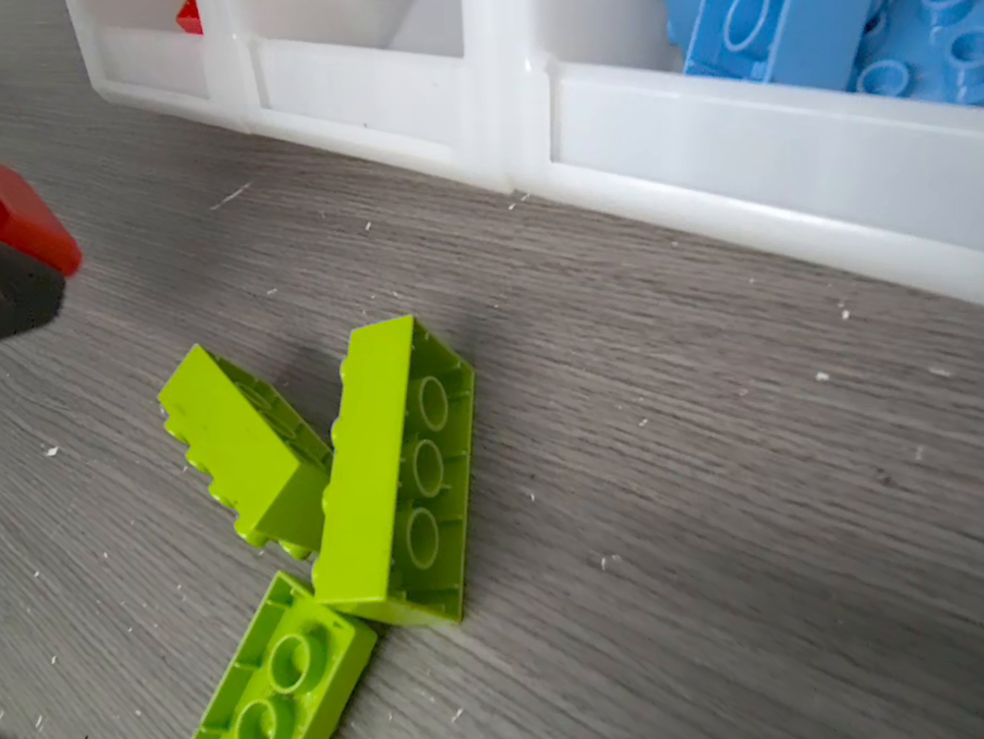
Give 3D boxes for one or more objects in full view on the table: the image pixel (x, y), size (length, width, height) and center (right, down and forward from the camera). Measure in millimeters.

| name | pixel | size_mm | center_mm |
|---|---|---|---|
| green toy brick | [395, 497] | [63, 20, 32] | [-20, 26, 175] |

